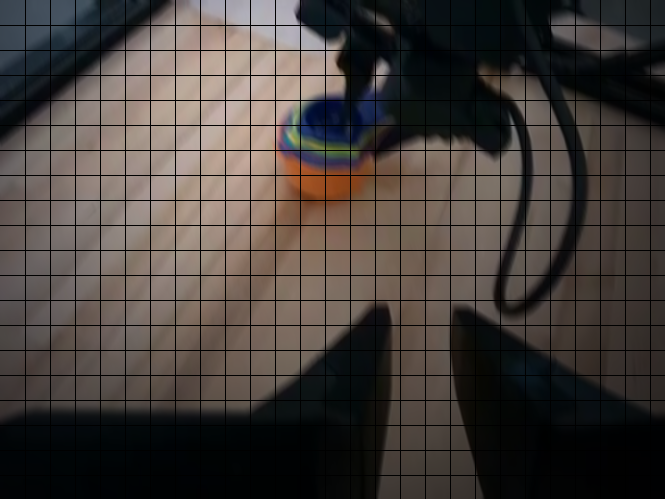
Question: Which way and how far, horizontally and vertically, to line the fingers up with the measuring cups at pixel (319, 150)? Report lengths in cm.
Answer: left 6.9 cm, then up 0.9 cm

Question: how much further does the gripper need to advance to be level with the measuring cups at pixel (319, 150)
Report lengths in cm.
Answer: 28.3 cm

